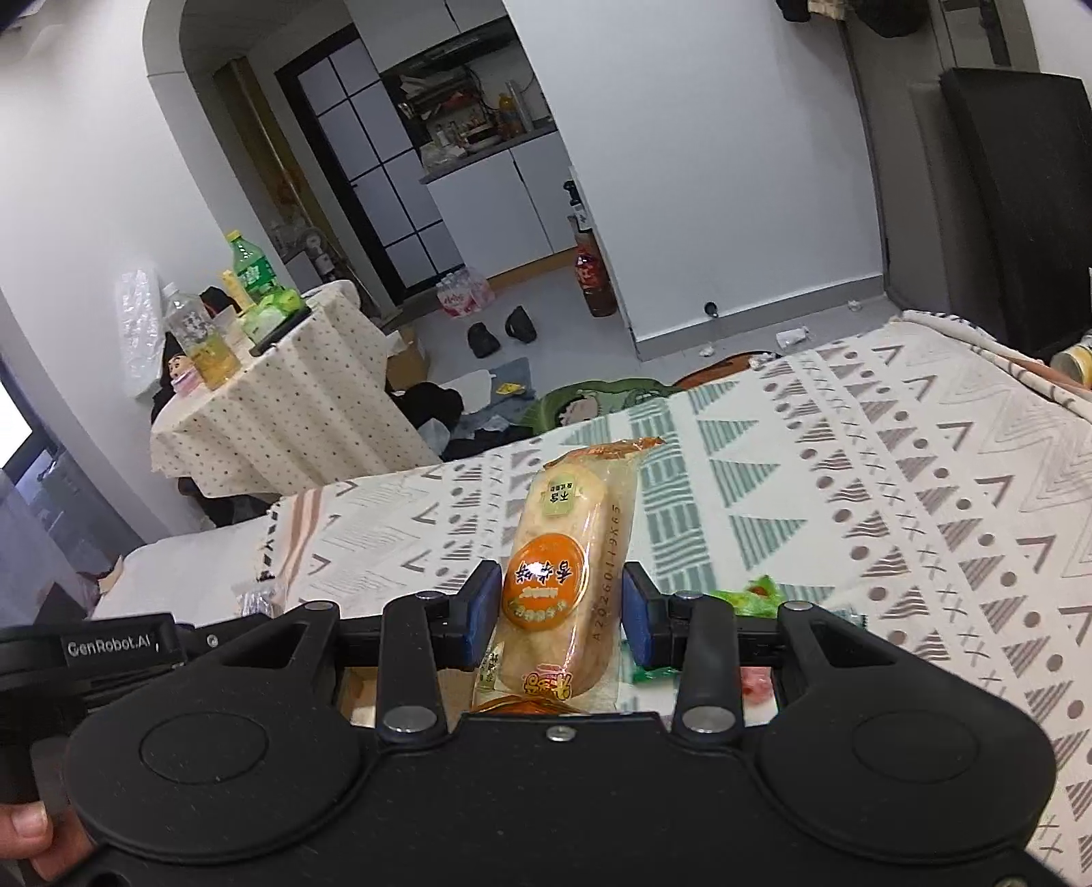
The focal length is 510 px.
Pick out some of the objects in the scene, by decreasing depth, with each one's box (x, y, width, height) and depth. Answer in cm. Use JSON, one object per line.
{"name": "white plastic bag", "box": [437, 267, 58, 50], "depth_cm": 255.0}
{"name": "white kitchen cabinet", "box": [428, 151, 126, 126], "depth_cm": 247.4}
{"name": "white kitchen cabinet", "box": [511, 132, 64, 120], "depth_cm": 232.3}
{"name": "black shoe", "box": [468, 322, 33, 36], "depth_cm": 213.1}
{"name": "cardboard box", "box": [386, 326, 43, 65], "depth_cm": 211.5}
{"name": "black shoe", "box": [504, 306, 33, 38], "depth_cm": 207.0}
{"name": "white plastic bag", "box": [115, 270, 49, 128], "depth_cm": 130.6}
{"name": "green plastic bottle", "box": [226, 230, 57, 74], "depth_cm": 91.2}
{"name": "clear bottle with yellow liquid", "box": [163, 283, 78, 107], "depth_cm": 73.2}
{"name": "white plastic bag", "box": [232, 574, 55, 44], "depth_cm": 68.0}

